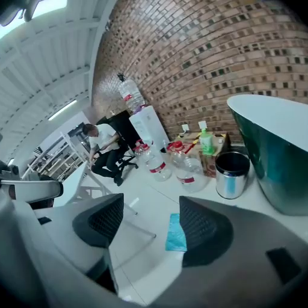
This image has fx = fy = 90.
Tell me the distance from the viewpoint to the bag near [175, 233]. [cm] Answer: approximately 55.7 centimeters
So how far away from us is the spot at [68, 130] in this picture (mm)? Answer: approximately 3605 millimeters
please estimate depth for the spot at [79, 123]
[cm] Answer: approximately 391.8 centimeters
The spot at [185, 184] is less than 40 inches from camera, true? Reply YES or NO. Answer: YES
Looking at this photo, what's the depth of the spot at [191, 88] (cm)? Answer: approximately 76.3 centimeters
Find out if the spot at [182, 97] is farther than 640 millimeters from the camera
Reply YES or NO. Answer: YES
